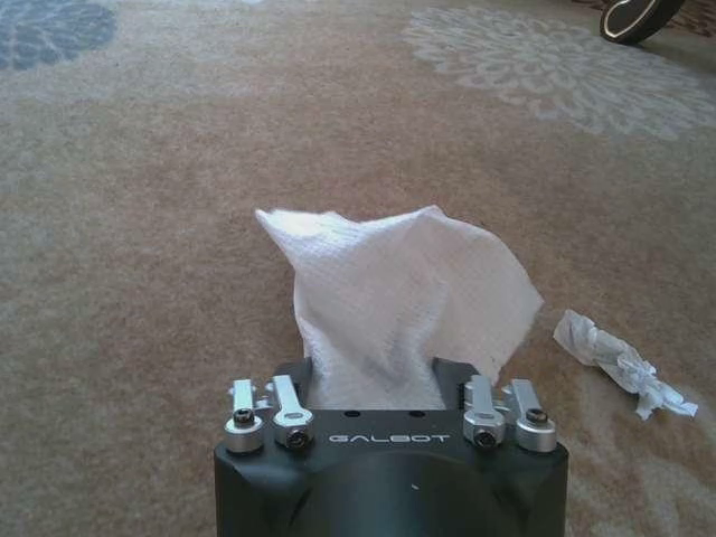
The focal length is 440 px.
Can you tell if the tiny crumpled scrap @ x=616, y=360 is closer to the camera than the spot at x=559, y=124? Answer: yep
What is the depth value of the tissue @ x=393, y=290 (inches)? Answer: The depth is 9.4 in.
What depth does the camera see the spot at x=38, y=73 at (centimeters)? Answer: It's roughly 41.3 cm from the lens.
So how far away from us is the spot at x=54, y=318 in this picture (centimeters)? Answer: It's 23.4 cm away.
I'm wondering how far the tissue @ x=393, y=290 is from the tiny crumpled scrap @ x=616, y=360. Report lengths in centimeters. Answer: Around 13.7 cm.
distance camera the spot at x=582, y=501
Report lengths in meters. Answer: The depth is 0.203 m.
